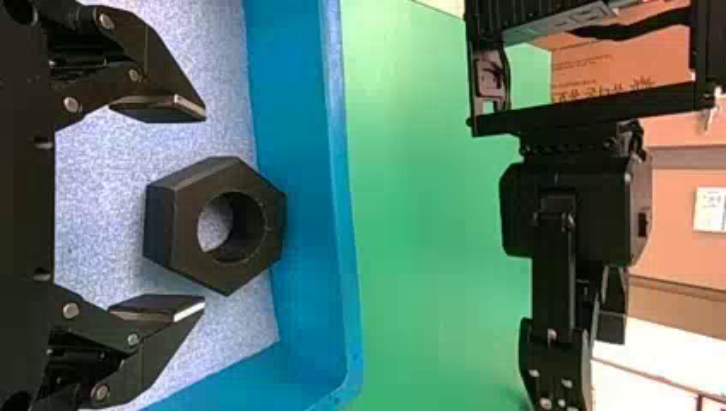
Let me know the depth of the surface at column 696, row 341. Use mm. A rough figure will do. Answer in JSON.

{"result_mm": 1488}

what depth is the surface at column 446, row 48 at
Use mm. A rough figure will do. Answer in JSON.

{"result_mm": 569}

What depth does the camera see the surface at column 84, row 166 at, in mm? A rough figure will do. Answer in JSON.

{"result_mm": 235}

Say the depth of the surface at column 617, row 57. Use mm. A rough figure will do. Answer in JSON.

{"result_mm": 2016}

